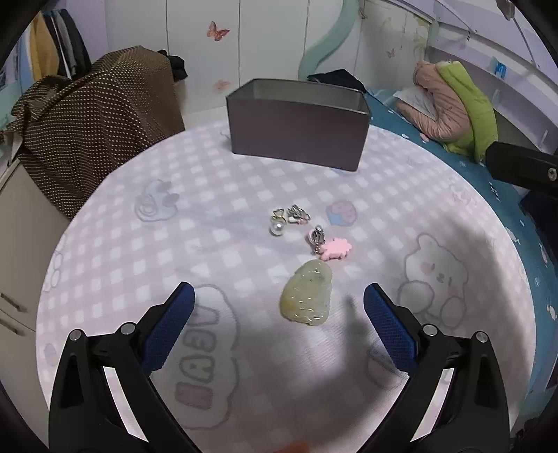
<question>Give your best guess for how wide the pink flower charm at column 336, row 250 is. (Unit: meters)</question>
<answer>Around 0.016 m.</answer>
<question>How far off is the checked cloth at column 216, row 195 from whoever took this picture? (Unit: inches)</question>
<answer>Around 7.4 in.</answer>
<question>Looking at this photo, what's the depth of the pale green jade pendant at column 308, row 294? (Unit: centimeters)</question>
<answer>Around 12.4 cm.</answer>
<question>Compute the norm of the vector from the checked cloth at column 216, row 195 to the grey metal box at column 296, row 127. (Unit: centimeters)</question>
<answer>Around 10.0 cm.</answer>
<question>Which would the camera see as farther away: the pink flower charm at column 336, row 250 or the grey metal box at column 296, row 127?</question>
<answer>The grey metal box.</answer>
